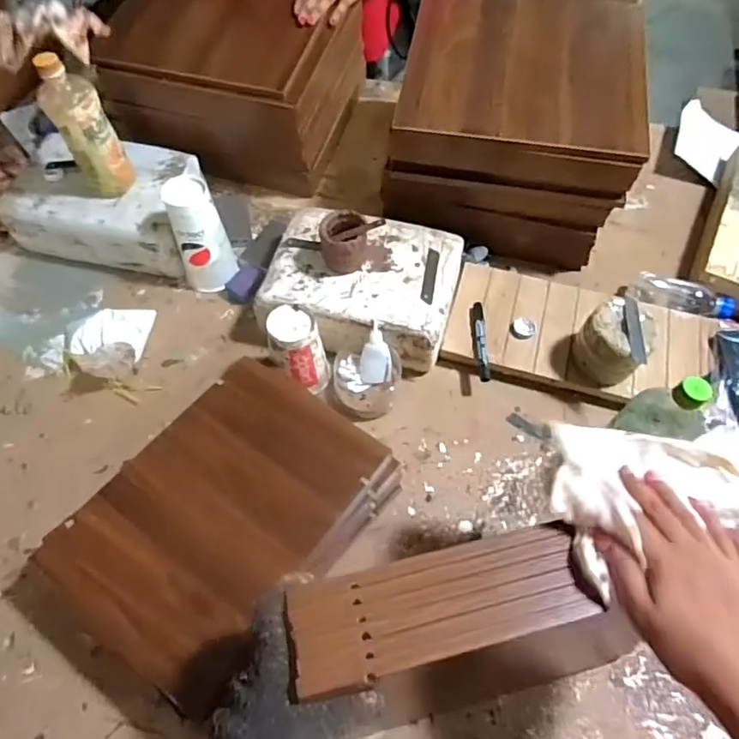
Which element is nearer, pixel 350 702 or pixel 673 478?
pixel 350 702

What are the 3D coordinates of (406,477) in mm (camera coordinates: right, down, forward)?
(48, 140, 716)

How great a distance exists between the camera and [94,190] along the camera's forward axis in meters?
0.826

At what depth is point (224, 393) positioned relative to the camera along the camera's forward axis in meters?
0.675

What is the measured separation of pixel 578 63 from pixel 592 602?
2.374ft

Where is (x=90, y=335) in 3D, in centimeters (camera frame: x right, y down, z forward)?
(-39.0, -4.7, 77.6)

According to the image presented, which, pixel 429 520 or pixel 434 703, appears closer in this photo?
pixel 434 703

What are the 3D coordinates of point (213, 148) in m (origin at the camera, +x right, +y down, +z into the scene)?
(-0.272, -0.385, 0.970)

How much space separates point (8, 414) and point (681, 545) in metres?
0.792

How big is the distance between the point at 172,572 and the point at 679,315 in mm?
759

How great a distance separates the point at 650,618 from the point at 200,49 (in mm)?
916

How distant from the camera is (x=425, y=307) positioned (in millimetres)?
739

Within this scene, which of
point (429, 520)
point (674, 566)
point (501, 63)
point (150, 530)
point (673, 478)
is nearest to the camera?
point (674, 566)

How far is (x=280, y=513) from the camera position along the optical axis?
61.0cm

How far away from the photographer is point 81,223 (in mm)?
814

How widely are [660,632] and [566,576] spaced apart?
0.070 m

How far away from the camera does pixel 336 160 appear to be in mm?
1025

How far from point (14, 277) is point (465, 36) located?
77.1cm

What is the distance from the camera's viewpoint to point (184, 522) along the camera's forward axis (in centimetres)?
57.6

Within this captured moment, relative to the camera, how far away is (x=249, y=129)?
3.079ft

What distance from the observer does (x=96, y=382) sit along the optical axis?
776mm

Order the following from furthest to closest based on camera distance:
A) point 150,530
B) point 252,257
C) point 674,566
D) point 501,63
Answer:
point 252,257 > point 501,63 > point 150,530 > point 674,566

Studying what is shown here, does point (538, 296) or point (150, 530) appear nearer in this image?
point (150, 530)
